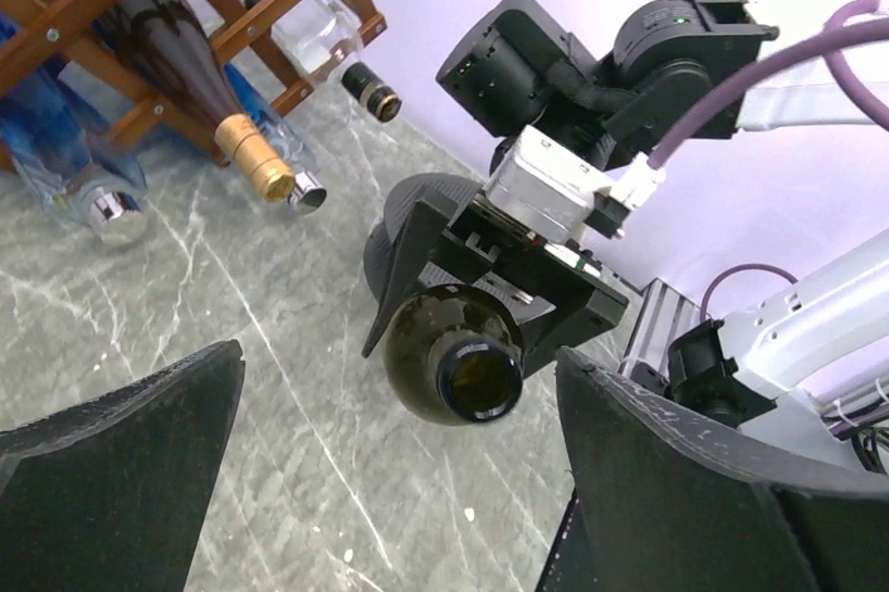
If the blue bottle near (82, 176) is ranked as more distant from the camera than the wine bottle near (453, 346), is that ranking correct or wrong?

correct

Suppose the blue bottle near (82, 176) and the wine bottle near (453, 346) swapped positions. From the camera's view, which side of the wine bottle near (453, 346) would the blue bottle near (82, 176) sit on, left or right?

right

If the picture were mirrored top-to-bottom, would the blue bottle near (82, 176) then sit nearer the top edge than the wine bottle near (453, 346)?

no

Looking through the wrist camera, on which side of the gripper would you find the blue bottle near (82, 176): left or right?

left

